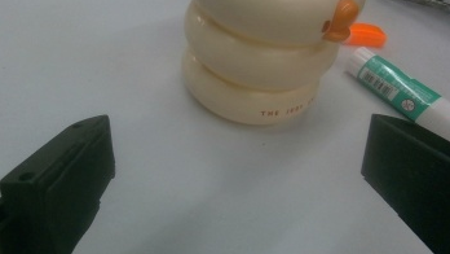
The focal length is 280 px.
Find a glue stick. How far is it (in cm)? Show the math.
Position in the image: (409, 96)
Opposite edges: (398, 111), (417, 82)
Size in the image = sqrt((417 - 398)**2 + (111 - 82)**2) = 35 px
Physical size ~ 2.6 cm
Depth = focal length * physical size / size in the image = 280 * 2.6 / 35 = 20.8 cm
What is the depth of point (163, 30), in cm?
26.4
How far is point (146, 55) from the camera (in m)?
0.236
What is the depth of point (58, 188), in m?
0.062
